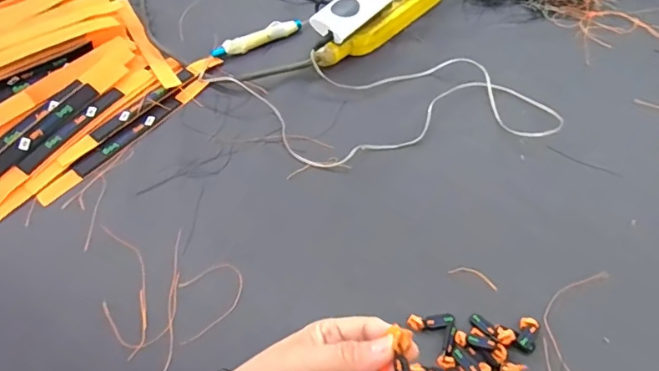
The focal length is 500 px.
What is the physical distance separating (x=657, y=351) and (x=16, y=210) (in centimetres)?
60.6

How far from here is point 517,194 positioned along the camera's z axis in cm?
51.0

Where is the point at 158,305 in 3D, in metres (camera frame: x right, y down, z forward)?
(-0.150, 0.105, 0.440)

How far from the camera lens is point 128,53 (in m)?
0.61

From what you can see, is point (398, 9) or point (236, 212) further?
point (398, 9)

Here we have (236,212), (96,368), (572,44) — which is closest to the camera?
(96,368)

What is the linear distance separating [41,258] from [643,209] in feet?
1.90

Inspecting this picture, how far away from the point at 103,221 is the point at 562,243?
0.45 meters

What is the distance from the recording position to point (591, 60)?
23.38 inches

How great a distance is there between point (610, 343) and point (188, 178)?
41.7 cm

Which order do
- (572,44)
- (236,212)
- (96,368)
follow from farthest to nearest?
1. (572,44)
2. (236,212)
3. (96,368)

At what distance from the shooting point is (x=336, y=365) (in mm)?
293

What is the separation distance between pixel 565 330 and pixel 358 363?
0.23 meters

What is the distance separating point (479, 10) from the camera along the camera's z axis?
658 millimetres

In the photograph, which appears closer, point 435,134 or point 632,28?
point 435,134

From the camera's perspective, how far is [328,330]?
1.099 ft

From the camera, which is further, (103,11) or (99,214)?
(103,11)

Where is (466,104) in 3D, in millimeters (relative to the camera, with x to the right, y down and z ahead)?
(154, -90, 559)

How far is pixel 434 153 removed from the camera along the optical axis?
1.737 ft

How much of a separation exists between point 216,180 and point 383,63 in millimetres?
251

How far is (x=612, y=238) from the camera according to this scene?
1.554 ft

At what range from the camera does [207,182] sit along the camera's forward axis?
0.52 metres

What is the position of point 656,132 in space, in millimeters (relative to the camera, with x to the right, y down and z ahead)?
(348, -57, 533)
